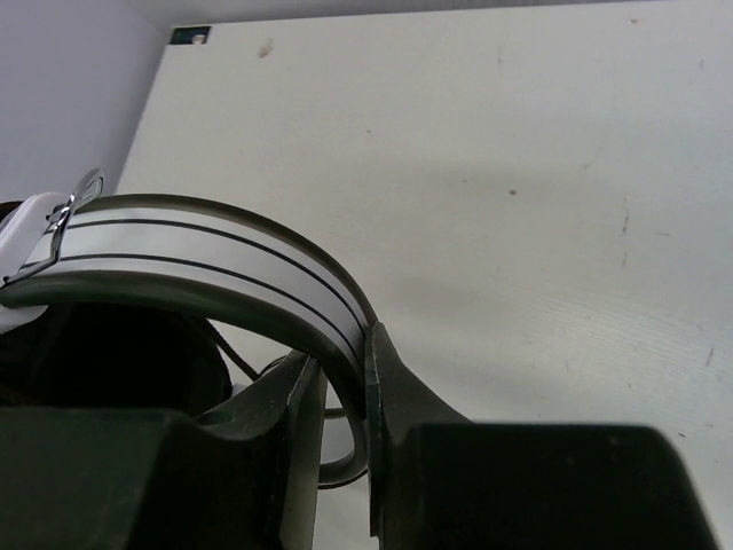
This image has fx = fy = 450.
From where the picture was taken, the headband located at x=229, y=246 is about 10.8 cm away.
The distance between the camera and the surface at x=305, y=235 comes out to 59.7 cm.
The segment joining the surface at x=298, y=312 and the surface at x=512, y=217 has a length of 40.6 cm.
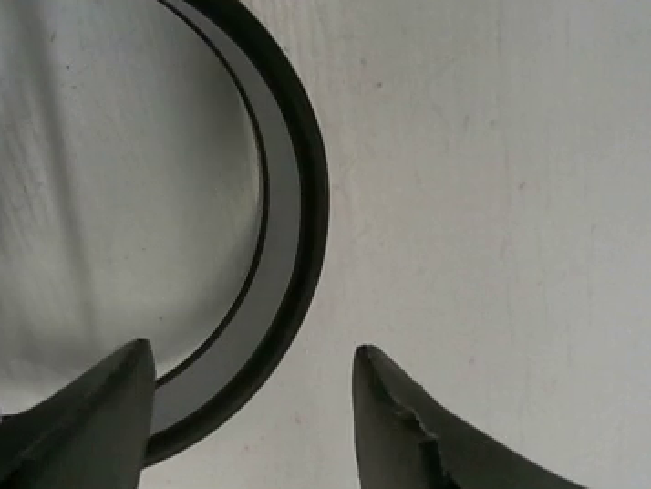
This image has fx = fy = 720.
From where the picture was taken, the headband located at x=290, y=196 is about 21.1 cm away.
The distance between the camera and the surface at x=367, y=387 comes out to 12.5 cm.
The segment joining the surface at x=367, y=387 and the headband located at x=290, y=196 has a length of 9.6 cm.
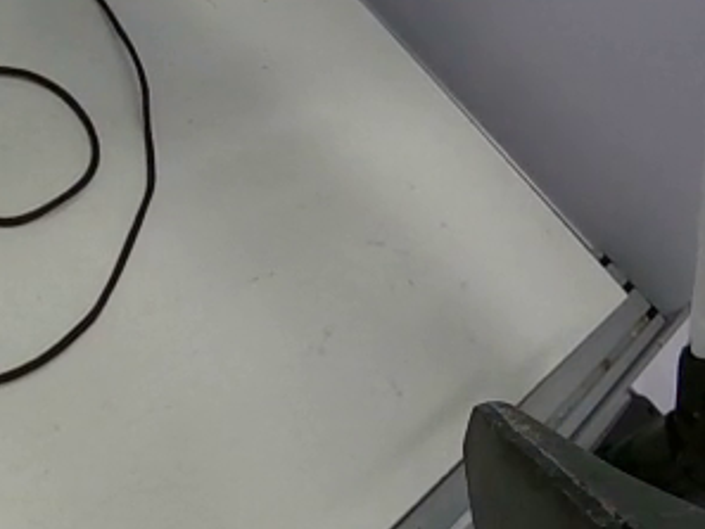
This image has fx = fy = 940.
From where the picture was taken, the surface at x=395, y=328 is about 59.5 cm away.
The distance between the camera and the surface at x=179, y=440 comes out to 44.4 cm.
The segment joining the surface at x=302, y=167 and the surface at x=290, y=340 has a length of 15.4 cm.
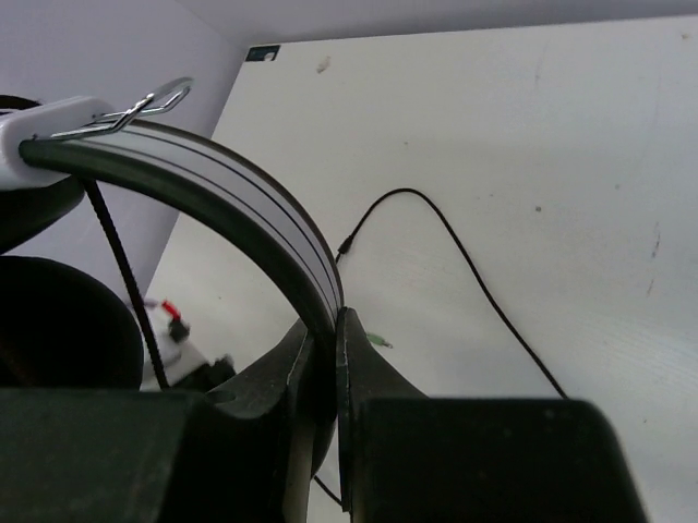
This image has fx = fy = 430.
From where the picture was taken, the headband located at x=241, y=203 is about 10.2 cm away.
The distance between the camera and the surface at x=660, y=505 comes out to 33.2 cm.
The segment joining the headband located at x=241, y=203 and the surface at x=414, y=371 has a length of 42.1 cm.
